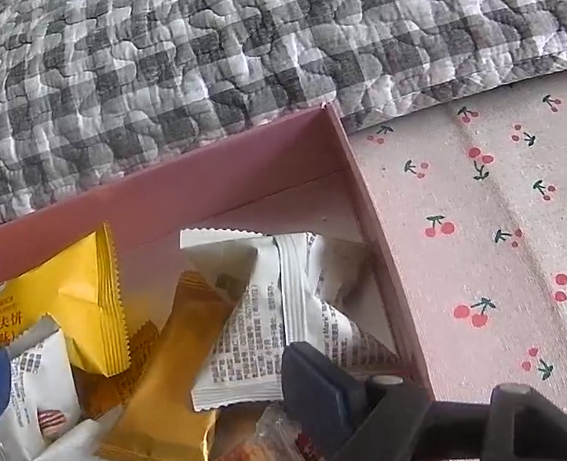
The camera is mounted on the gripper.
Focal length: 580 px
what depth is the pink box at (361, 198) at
22.5 cm
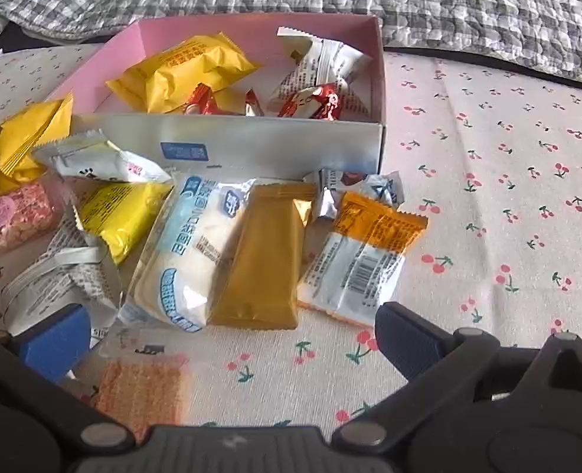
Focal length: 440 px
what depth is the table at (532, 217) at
25.3 cm
